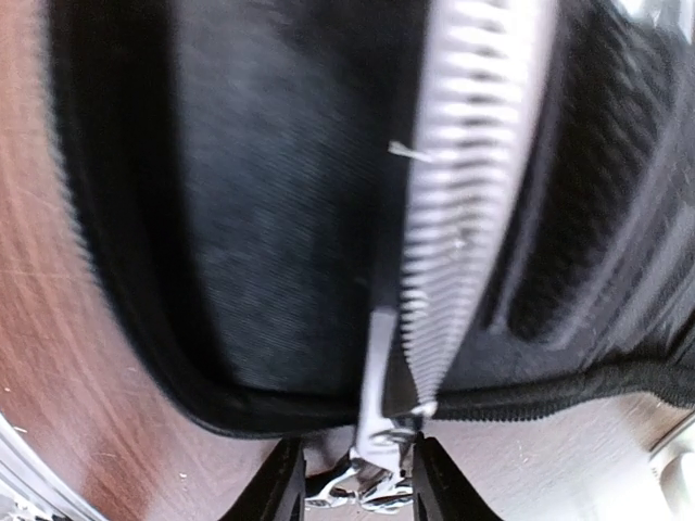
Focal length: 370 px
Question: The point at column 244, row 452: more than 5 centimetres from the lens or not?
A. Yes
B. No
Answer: A

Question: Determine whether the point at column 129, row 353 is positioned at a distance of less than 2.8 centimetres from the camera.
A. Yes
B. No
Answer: B

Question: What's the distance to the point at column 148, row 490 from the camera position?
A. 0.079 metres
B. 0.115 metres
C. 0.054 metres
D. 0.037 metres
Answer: B

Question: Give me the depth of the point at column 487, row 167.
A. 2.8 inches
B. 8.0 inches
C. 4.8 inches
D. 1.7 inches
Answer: D

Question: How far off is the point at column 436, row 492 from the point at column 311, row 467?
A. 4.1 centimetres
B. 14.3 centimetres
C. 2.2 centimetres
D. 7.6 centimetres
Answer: A

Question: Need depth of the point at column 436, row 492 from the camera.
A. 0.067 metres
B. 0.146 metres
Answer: A

